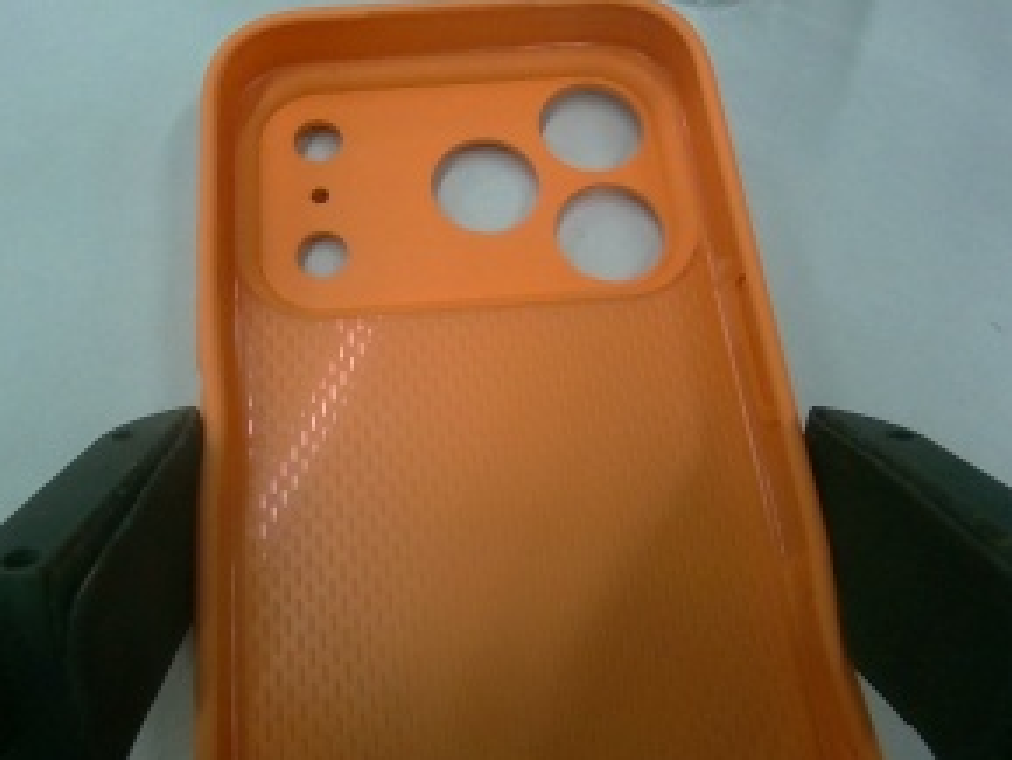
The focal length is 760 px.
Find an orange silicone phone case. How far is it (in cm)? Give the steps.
Position in the image: (516, 614)
Edge pixels: (206, 411), (794, 407)
Span in pixels = sqrt((794 - 206)**2 + (411 - 407)**2) = 588 px
Physical span ~ 6.9 cm
Depth = focal length * physical span / span in pixels = 760 * 6.9 / 588 = 8.9 cm
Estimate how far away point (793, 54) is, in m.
0.132
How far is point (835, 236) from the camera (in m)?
0.119
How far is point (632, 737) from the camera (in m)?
0.083
